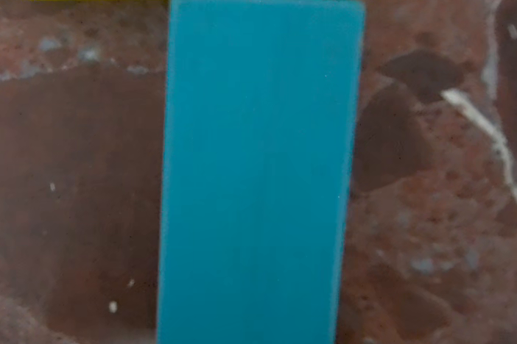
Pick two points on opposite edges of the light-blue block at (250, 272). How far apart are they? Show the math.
Physical size ≈ 2.8 cm
Edge pixels: (160, 265), (338, 279)
Apparent size = √((338 − 160)² + (279 − 265)²) = 179 px
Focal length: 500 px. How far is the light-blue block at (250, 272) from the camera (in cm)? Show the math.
Depth = focal length × physical size / apparent size = 500 × 2.8 / 179 = 7.8 cm
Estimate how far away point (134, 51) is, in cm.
9.2
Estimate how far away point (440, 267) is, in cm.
9.1
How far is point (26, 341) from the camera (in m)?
0.104
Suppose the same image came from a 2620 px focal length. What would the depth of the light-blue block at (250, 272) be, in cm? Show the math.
Depth = focal length × physical size / apparent size = 2620 × 2.8 / 179 = 41.0 cm
